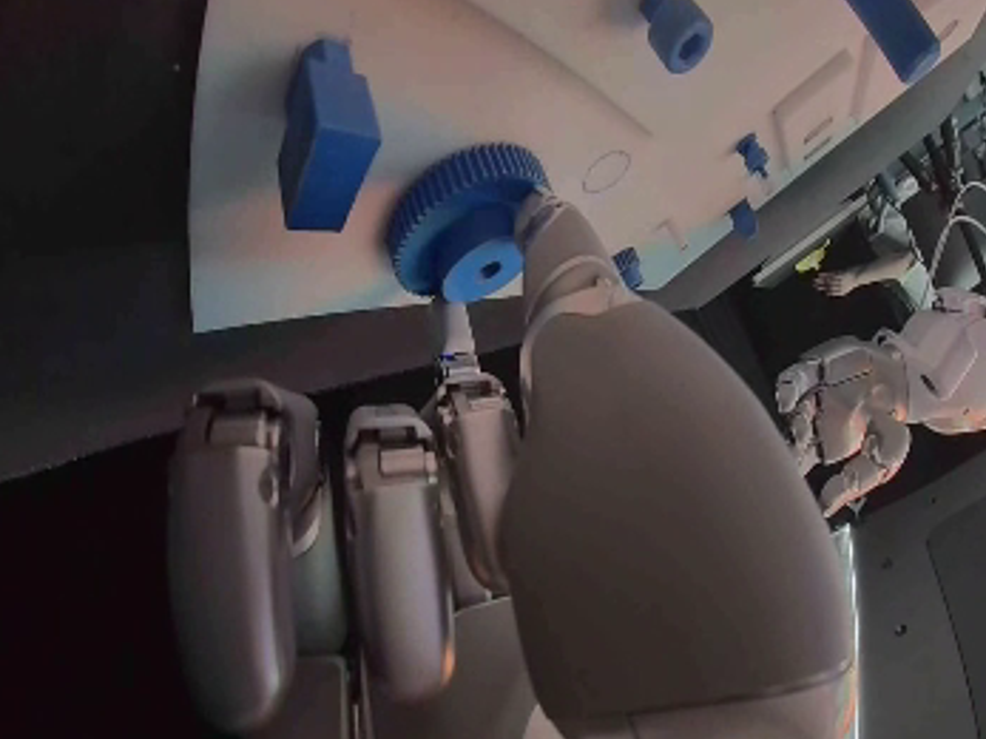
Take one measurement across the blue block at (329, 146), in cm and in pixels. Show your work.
Actual size ≈ 3.2 cm
Opposite edges: (329, 38), (329, 231)
Size in the image = 231 − 38 = 193 px
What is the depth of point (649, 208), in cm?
21.0
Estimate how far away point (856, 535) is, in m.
2.20
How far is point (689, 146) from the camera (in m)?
0.17
